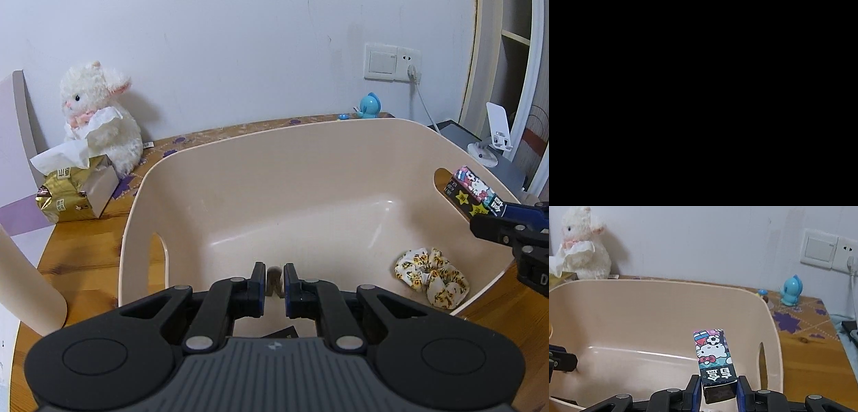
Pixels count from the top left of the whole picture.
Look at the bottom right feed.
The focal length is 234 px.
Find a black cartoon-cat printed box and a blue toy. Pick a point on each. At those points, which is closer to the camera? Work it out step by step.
Black cartoon-cat printed box: pixel (713, 355), depth ≈ 14.9 cm
Blue toy: pixel (791, 293), depth ≈ 51.7 cm
Depths: 14.9 < 51.7
Answer: black cartoon-cat printed box
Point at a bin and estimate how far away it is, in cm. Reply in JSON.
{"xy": [659, 285], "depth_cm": 29.9}
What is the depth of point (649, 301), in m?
0.310
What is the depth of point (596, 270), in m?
0.542
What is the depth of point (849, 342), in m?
0.514
